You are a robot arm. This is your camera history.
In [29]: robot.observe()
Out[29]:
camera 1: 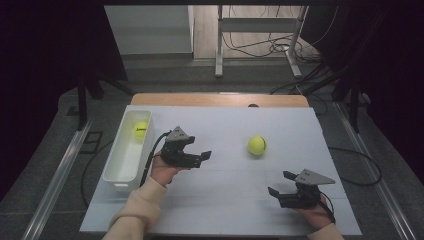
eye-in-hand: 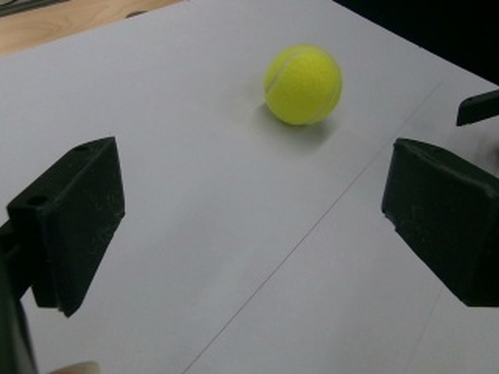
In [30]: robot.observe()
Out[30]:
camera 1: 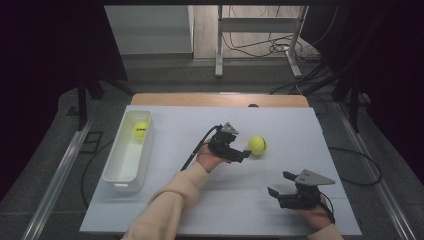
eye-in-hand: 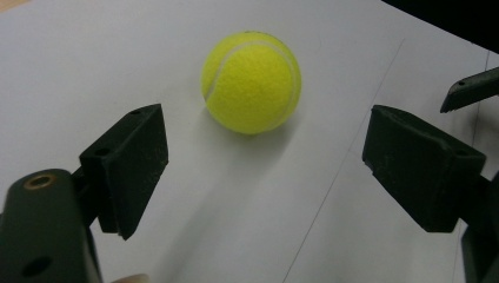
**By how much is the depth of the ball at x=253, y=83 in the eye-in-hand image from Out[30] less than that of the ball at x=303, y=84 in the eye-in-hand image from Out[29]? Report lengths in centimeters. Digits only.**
12.2

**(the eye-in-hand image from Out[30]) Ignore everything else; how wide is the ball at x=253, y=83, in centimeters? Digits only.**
6.3

